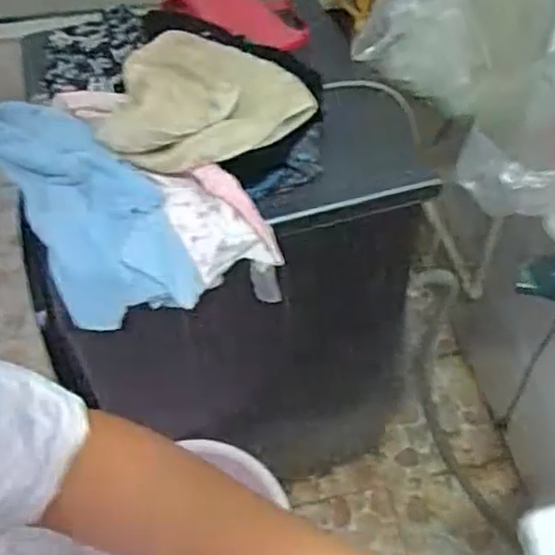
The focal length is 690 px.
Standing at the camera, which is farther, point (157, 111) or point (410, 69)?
point (410, 69)

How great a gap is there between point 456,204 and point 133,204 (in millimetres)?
762

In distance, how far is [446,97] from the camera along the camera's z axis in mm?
1223

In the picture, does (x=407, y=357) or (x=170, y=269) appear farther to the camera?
(x=407, y=357)

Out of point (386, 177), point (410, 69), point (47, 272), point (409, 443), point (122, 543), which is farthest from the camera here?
point (409, 443)

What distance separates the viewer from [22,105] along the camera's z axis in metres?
0.963

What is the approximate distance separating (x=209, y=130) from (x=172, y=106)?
74 millimetres

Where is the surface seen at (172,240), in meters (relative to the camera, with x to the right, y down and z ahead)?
(-0.134, -0.048, 0.890)

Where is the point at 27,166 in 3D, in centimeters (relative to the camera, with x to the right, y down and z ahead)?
(-33.9, -15.1, 95.2)

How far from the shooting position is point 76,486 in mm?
383

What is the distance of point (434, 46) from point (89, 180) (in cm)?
62.0

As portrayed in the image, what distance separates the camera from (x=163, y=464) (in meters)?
0.378

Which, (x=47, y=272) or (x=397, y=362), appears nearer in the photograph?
(x=47, y=272)

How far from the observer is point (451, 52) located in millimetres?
1144

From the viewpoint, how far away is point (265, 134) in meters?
0.898

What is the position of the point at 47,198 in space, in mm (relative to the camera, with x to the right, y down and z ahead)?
(-303, -105, 924)

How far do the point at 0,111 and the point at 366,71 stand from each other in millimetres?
596

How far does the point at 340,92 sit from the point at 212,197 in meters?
0.342

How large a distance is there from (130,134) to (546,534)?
69.7 cm

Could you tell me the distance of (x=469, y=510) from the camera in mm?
1512

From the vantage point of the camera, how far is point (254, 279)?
92.9cm

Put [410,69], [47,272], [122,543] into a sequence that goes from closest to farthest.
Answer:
[122,543] → [47,272] → [410,69]

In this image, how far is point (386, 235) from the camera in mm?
1034
